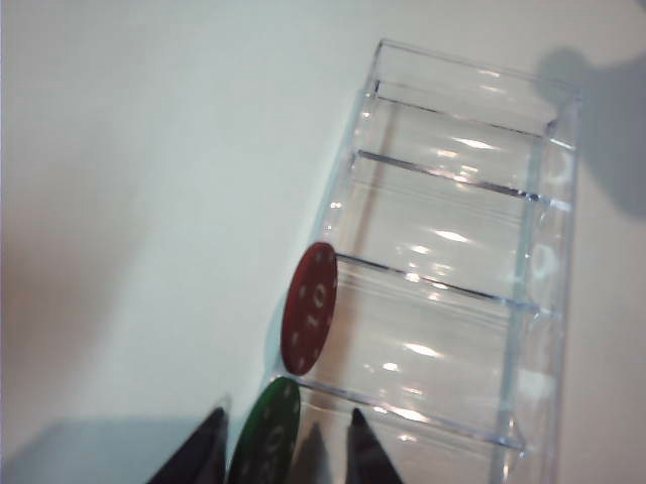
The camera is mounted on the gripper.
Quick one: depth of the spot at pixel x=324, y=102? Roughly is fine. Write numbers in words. nineteen centimetres
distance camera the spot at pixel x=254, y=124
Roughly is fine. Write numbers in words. eighteen centimetres
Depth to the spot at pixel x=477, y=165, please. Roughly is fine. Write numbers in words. eighteen centimetres
